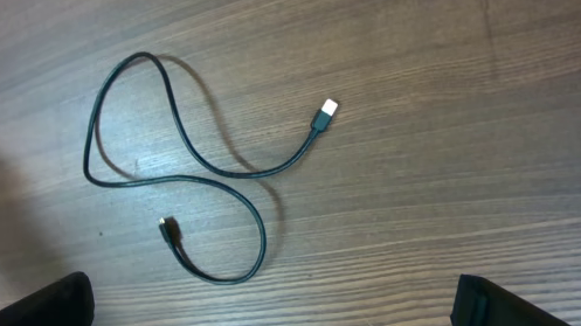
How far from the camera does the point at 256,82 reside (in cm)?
39.1

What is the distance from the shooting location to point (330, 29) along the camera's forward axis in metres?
0.37

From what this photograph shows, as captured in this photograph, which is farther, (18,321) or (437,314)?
(437,314)

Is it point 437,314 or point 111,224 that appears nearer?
point 437,314

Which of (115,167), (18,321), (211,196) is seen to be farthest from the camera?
(115,167)

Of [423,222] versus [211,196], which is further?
[211,196]

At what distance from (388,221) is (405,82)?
0.429 ft

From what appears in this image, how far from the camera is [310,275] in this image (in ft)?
1.23

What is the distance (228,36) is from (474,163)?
27.2cm

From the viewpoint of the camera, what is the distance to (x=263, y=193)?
0.39 meters

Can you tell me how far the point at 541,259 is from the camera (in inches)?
12.90

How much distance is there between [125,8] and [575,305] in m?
0.53

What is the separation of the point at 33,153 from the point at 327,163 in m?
0.37

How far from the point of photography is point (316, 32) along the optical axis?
376 millimetres

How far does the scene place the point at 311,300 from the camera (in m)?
0.37

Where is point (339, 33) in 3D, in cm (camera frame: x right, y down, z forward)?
(4.8, -12.7, 37.0)

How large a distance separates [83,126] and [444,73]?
401 millimetres

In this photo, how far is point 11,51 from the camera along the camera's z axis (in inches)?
18.61

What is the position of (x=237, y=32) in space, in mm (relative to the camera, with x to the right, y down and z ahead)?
(-56, -139, 396)

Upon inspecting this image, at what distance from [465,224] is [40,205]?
0.48 metres

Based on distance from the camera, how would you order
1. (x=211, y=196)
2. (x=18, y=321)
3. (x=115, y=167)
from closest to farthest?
(x=18, y=321) → (x=211, y=196) → (x=115, y=167)

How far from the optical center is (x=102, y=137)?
0.44 meters

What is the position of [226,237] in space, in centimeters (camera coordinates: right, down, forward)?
(-6.7, 7.8, 39.6)
